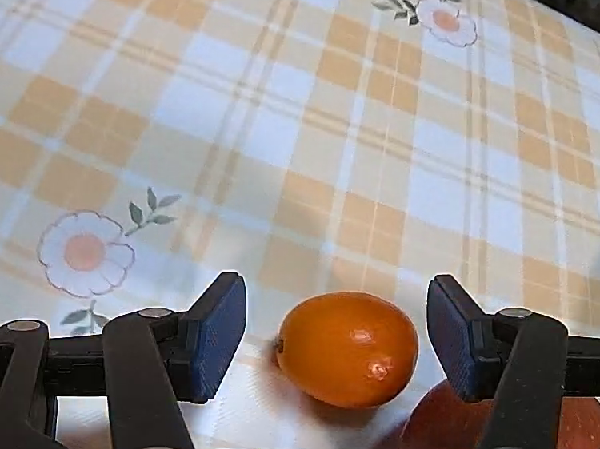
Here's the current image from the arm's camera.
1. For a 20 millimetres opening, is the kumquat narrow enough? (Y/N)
N
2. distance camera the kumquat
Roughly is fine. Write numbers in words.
one hundred fifty-five millimetres
